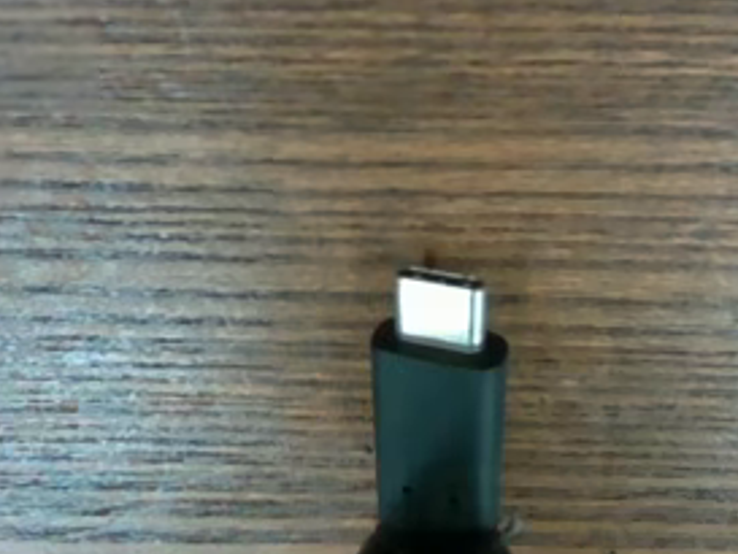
**Question:** Measure how far the point at x=60, y=85 and the point at x=704, y=31 are from each other. (Unit: cm) Round it.
**Answer:** 5 cm

**Question:** depth from camera for the charger at x=444, y=395
(Unit: cm) Round it.
**Answer:** 8 cm

**Question:** i need the depth for the point at x=444, y=220
(Unit: cm) Round it.
**Answer:** 8 cm

**Question:** Depth of the point at x=539, y=182 from the viewer (cm)? Round it.
**Answer:** 8 cm

**Question:** I'm wondering how far the point at x=150, y=74 is from the charger at x=444, y=395. (Unit: cm) Round it.
**Answer:** 4 cm

**Question:** Estimate the camera's range to the point at x=439, y=479. (Unit: cm) Round it.
**Answer:** 9 cm

**Question:** what's the real distance the point at x=539, y=182 to the point at x=144, y=482
(Unit: cm) Round it.
**Answer:** 5 cm

**Question:** Work out how far the point at x=150, y=74 is from the camera's viewpoint. (Unit: cm) Round it.
**Answer:** 7 cm

